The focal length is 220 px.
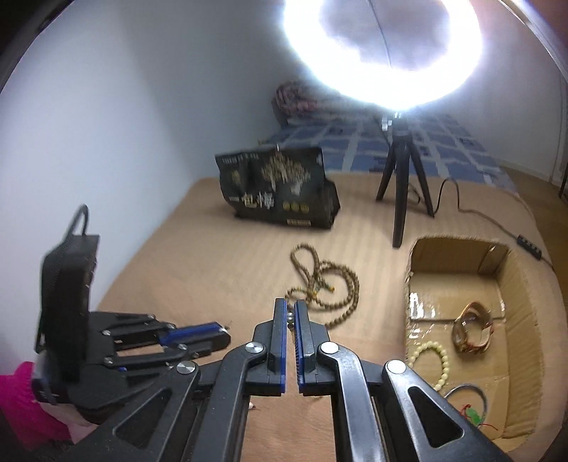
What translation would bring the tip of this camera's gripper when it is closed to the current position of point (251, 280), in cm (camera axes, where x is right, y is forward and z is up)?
(-5.5, 20.7, -1.6)

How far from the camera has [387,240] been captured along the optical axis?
32.9 centimetres

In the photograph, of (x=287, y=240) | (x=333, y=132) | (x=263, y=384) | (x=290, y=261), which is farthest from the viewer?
(x=333, y=132)

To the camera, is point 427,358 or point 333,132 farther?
point 333,132

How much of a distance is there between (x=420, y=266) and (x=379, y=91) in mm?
240

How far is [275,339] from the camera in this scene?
0.086m

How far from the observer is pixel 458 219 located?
0.314 metres

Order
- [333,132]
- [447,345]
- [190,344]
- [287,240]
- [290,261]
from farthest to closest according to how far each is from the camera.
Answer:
[333,132] > [287,240] > [290,261] > [447,345] > [190,344]

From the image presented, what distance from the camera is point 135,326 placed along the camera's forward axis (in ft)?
0.477

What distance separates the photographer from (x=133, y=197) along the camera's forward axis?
0.471 m

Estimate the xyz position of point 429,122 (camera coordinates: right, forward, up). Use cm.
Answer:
(70.7, 77.7, 61.2)

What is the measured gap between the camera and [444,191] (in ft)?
1.235

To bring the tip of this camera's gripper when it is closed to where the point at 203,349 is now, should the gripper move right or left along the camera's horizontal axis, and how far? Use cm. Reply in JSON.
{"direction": "left", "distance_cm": 6.5}

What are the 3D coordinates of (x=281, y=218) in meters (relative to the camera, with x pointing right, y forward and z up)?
(-0.008, 0.404, 0.053)

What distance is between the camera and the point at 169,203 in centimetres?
58.3

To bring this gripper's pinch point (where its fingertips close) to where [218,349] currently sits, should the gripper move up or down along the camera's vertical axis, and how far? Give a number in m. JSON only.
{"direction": "down", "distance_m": 0.051}

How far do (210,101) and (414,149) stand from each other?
0.701 metres

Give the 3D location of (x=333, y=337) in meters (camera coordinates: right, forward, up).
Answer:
(0.057, 0.240, -0.107)

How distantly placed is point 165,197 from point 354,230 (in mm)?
531

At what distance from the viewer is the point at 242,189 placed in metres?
0.418

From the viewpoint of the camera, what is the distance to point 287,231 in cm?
40.0

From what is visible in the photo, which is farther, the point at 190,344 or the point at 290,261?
the point at 290,261

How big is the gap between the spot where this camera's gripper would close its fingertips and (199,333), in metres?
0.088

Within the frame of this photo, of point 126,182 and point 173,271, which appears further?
point 126,182

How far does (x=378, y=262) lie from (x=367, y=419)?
0.933 ft

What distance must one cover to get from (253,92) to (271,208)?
2.515 ft

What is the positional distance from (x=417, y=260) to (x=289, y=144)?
0.724 meters
